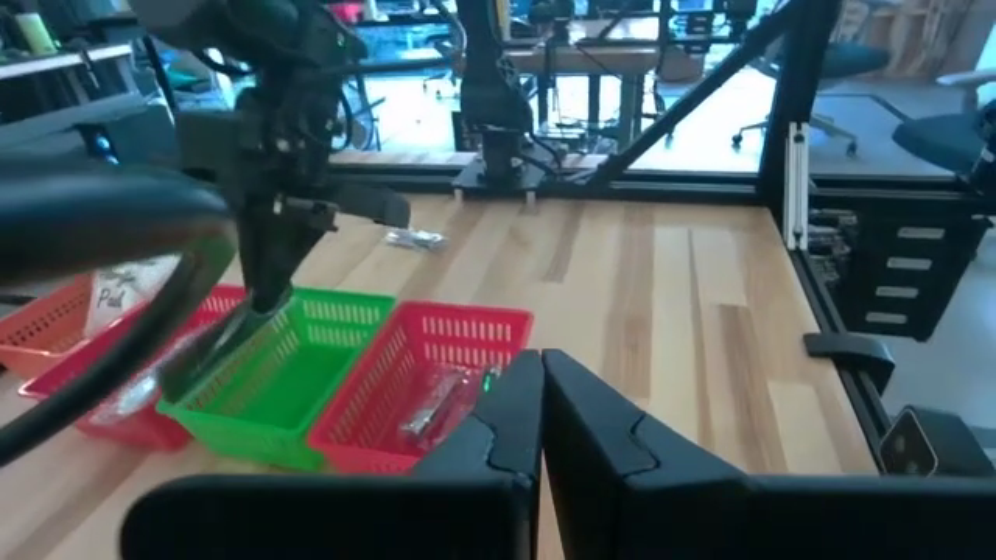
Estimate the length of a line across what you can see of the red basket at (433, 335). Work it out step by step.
True span ≈ 15.8 cm
Edge pixels: (330, 464), (480, 306)
Span in the image = √((480 − 330)² + (464 − 306)²) = 218 px
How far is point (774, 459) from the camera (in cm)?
32.9
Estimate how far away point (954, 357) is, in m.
1.571
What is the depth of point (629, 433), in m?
0.068
